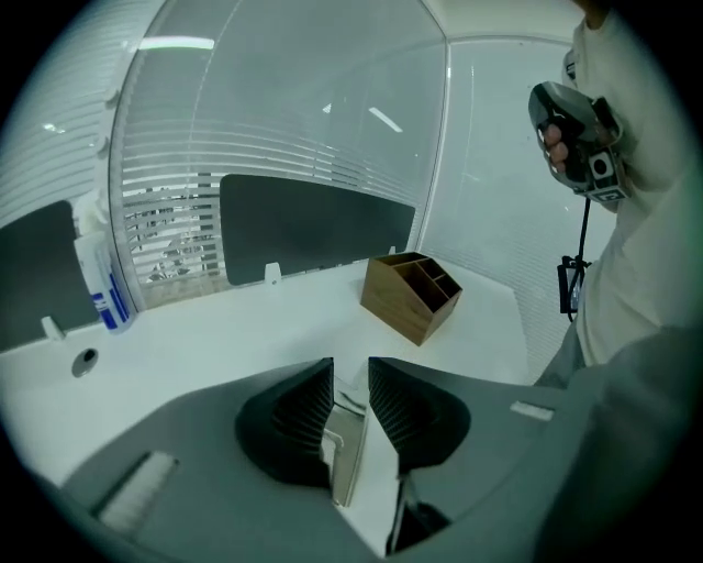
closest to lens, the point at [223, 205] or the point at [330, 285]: point at [223, 205]
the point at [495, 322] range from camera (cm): 36.7
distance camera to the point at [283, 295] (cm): 35.6
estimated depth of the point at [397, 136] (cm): 53.0
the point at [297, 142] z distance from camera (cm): 30.9
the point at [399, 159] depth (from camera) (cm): 59.7
